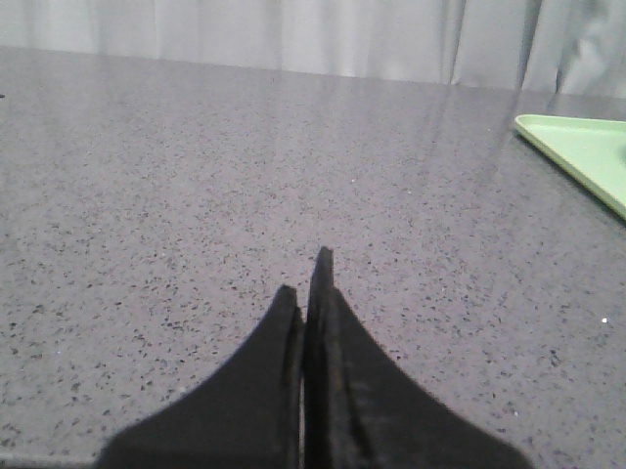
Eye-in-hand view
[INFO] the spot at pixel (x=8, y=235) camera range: 10.6 inches
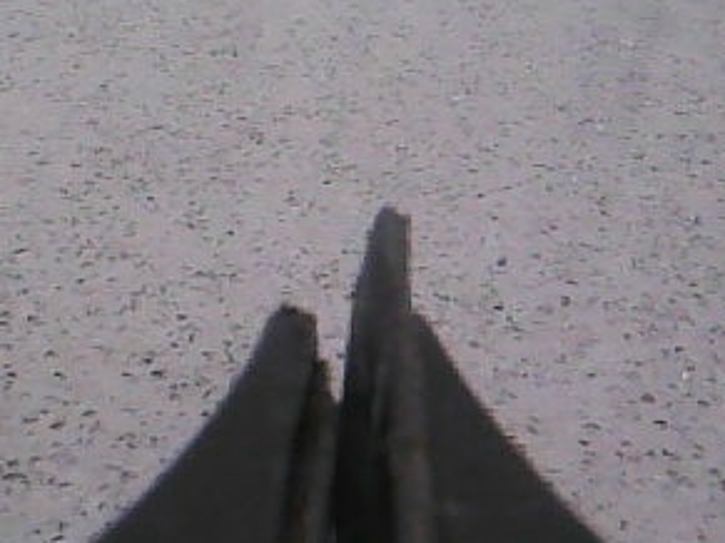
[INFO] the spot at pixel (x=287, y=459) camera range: 3.6 inches
